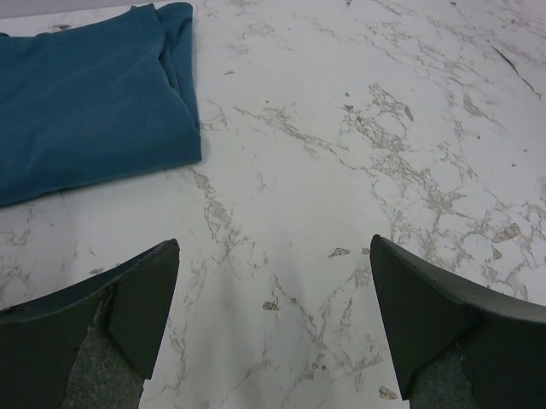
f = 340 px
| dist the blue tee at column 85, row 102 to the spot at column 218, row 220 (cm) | 16 |
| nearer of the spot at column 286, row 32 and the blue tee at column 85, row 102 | blue tee at column 85, row 102 |
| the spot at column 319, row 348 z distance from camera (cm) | 21 |
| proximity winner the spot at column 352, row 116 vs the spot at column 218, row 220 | spot at column 218, row 220 |
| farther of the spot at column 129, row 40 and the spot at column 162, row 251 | spot at column 129, row 40 |
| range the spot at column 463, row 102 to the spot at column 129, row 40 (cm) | 34 |
